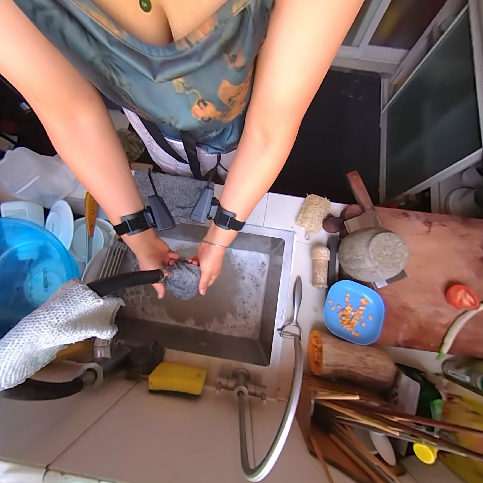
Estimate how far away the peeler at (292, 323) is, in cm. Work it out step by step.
Edge pixels: (297, 276), (295, 337)
True size ~ 15.4 cm
Size in pixels = sqrt((297 - 295)**2 + (337 - 276)**2) = 61 px
Focal length ~ 200 px
Distance = focal length * true size / size in pixels = 200 * 15.4 / 61 = 50.5 cm
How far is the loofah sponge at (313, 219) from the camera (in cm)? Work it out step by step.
Edge pixels: (326, 197), (305, 238)
True size ~ 12.7 cm
Size in pixels = sqrt((326 - 305)**2 + (238 - 197)**2) = 46 px
Distance = focal length * true size / size in pixels = 200 * 12.7 / 46 = 55.2 cm
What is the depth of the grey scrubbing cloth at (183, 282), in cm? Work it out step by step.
Edge pixels: (182, 260), (182, 300)
True size ~ 8.7 cm
Size in pixels = 300 - 260 = 40 px
Distance = focal length * true size / size in pixels = 200 * 8.7 / 40 = 43.5 cm
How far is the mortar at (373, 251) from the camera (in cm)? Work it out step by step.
Edge pixels: (337, 255), (408, 255)
True size ~ 16.3 cm
Size in pixels = 408 - 337 = 71 px
Distance = focal length * true size / size in pixels = 200 * 16.3 / 71 = 45.9 cm
